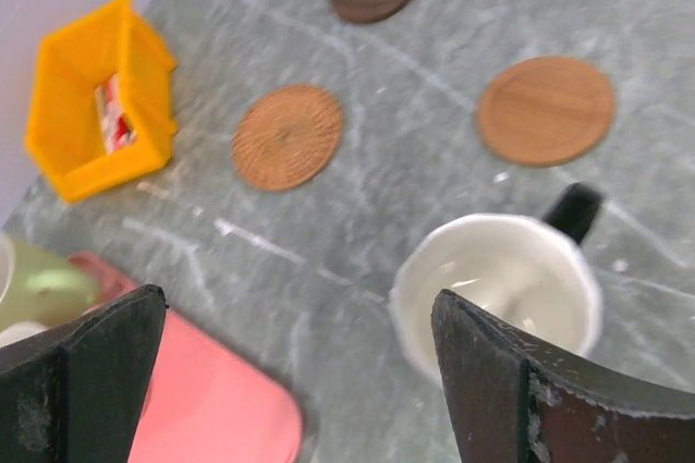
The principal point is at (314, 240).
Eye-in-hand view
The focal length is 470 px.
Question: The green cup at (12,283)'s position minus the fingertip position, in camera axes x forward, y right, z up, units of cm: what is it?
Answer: (19.1, -21.4, -1.4)

